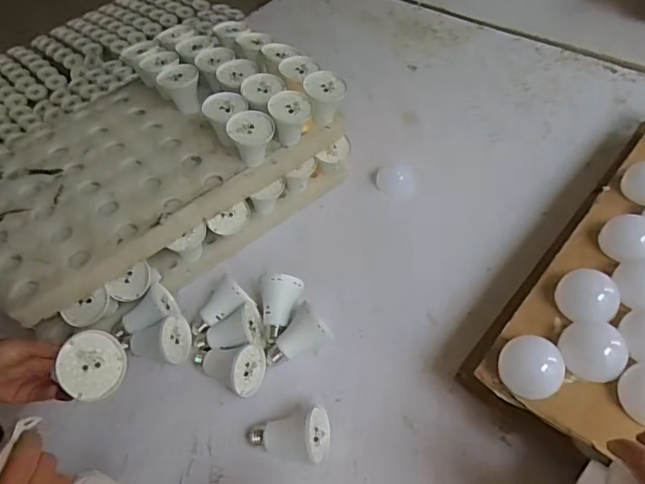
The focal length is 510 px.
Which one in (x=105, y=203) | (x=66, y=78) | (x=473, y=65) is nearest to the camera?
(x=105, y=203)

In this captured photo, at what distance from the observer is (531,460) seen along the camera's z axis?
59.3cm

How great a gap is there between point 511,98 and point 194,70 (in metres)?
0.625

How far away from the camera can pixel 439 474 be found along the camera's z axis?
59.1cm

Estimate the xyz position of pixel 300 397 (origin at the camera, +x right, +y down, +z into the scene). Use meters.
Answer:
(-0.028, 0.201, 0.665)

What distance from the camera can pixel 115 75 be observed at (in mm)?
1855

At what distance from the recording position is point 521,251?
784mm

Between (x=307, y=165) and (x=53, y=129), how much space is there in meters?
0.454

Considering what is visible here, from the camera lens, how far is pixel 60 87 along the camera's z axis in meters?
1.828

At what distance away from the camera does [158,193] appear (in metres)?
0.756

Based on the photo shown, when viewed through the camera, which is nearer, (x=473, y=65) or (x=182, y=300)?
(x=182, y=300)

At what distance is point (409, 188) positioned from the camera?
890 millimetres

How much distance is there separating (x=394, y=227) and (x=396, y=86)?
40.5 centimetres

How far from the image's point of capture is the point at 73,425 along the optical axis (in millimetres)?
678

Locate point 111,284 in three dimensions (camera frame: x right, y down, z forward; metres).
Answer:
(-0.295, 0.060, 0.717)

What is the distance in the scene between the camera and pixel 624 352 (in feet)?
1.757

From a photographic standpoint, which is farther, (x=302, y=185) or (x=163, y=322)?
(x=302, y=185)

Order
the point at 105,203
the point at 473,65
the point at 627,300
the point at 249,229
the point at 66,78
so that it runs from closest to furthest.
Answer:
the point at 627,300 < the point at 105,203 < the point at 249,229 < the point at 473,65 < the point at 66,78

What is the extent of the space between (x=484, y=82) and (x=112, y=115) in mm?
746

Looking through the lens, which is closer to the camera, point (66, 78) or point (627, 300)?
point (627, 300)

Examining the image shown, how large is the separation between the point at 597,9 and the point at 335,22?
0.637m

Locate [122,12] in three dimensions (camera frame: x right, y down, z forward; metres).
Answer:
(-0.838, -0.960, 2.151)

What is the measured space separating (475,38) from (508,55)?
0.101 metres
